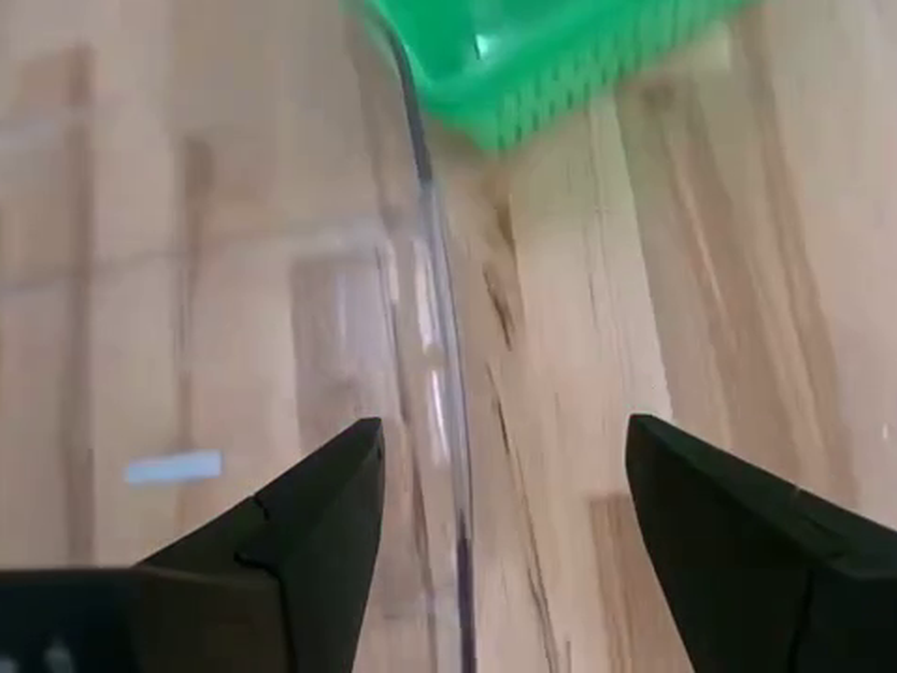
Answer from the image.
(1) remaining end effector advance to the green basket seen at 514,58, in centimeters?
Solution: That'd be 10.8 centimetres.
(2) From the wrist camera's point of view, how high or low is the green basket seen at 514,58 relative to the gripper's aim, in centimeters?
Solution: That's 7.1 centimetres up, gripper frame.
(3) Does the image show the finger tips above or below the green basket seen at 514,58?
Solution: In the image, the finger tips are below the green basket seen at 514,58.
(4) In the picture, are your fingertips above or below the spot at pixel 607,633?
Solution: The fingertips appear above the spot at pixel 607,633 in the picture.
